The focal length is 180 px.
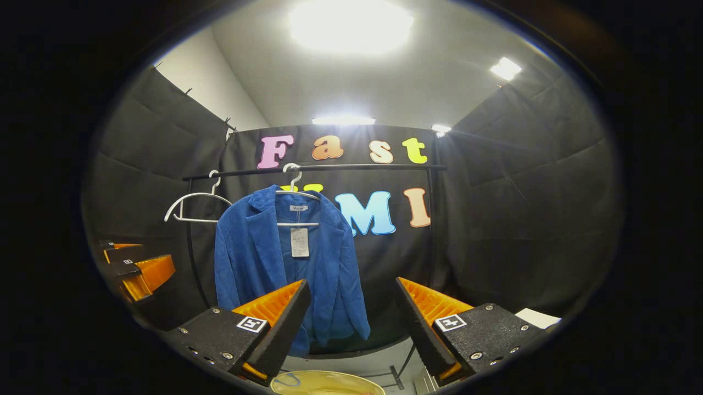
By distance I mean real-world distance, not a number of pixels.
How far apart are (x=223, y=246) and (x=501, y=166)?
1.144 metres

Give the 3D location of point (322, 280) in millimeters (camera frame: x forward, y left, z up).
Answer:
(458, 87, -257)

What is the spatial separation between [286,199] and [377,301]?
0.859 meters

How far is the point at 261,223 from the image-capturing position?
0.349 meters

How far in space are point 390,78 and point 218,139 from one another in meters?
2.144

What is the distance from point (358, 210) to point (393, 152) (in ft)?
1.867

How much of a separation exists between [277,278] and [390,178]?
96.3cm

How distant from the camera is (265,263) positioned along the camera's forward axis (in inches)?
13.48

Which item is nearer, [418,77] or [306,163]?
[306,163]

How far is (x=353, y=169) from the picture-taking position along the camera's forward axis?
18.89 inches

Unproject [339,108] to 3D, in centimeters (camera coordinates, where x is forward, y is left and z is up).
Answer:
(246.0, 20.2, 168.0)

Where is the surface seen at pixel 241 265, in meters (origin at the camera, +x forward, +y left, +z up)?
(0.321, 0.252, -0.165)

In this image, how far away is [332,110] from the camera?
2497 millimetres

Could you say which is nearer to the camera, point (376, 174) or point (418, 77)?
point (376, 174)

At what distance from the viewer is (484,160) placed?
0.763 metres

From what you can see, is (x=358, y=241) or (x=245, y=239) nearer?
(x=245, y=239)

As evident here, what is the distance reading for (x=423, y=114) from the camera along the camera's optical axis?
2438mm

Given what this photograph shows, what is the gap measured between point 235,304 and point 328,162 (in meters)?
1.068

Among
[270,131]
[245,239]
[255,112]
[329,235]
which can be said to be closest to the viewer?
[245,239]

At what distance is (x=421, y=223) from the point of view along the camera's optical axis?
1017 millimetres

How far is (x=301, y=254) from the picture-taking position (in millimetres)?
463

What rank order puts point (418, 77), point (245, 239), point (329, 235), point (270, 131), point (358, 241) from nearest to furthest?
1. point (245, 239)
2. point (329, 235)
3. point (358, 241)
4. point (270, 131)
5. point (418, 77)

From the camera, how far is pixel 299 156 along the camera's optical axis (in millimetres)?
1168
